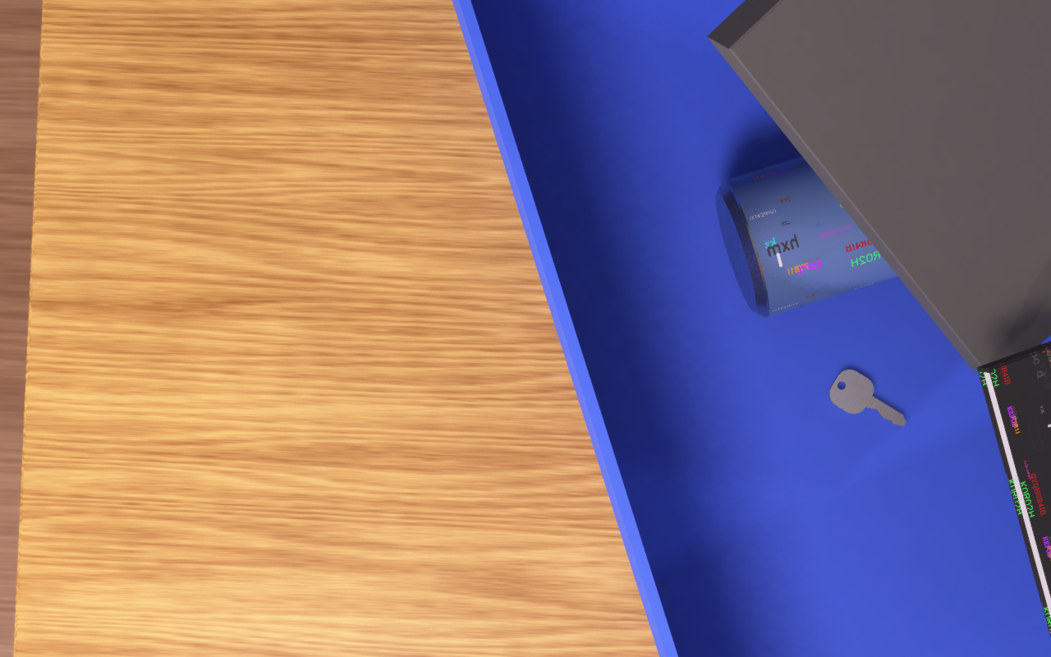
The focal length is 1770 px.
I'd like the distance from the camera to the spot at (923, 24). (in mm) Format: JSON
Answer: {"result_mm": 715}
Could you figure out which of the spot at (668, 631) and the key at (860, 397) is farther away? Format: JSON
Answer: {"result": "key at (860, 397)"}
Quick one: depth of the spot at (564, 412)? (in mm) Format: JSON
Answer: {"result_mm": 852}
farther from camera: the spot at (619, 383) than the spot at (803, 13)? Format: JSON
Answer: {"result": true}
